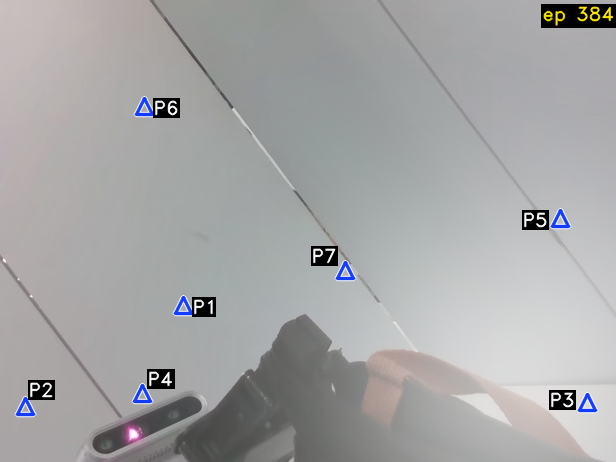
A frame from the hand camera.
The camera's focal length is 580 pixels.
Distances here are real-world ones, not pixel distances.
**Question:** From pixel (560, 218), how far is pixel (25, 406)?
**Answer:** 681 millimeters.

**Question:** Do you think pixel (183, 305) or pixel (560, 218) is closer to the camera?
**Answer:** Pixel (560, 218).

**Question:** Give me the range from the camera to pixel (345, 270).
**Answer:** 927 millimeters.

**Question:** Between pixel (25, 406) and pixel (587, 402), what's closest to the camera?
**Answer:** Pixel (587, 402).

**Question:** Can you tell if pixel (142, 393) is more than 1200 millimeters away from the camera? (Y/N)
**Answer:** N.

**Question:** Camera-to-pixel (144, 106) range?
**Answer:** 893 millimeters.

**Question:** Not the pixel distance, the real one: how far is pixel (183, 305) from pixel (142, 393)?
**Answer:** 130 millimeters.

